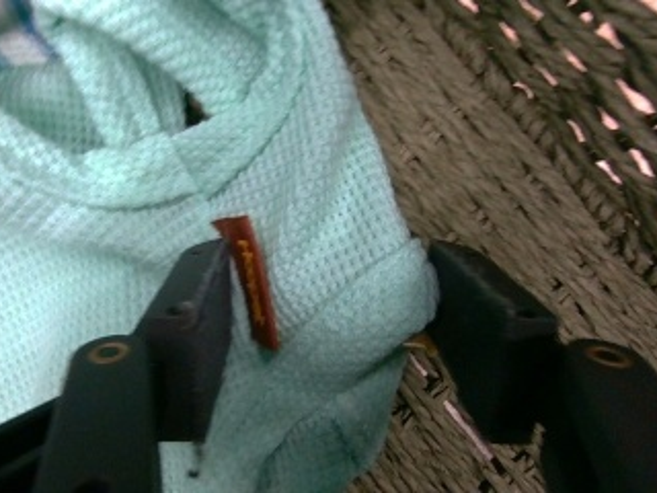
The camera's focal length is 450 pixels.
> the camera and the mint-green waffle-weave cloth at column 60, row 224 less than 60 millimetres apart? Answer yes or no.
No
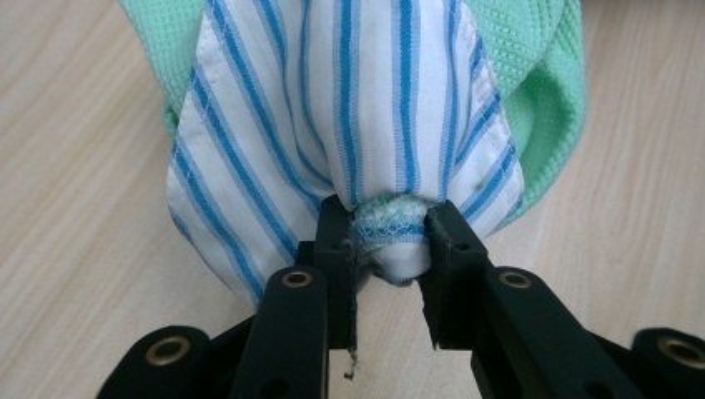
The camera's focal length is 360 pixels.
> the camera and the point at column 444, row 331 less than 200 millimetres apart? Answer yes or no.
Yes
